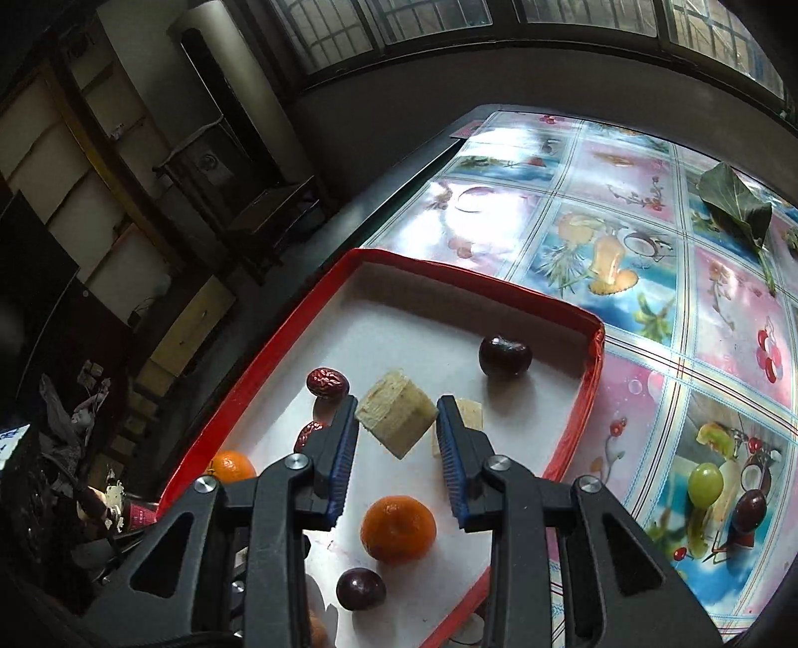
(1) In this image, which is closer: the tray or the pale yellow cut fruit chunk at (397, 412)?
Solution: pale yellow cut fruit chunk
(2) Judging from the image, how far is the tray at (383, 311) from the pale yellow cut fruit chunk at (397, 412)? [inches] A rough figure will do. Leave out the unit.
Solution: 5
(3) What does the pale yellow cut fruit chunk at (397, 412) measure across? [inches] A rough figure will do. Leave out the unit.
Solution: 1
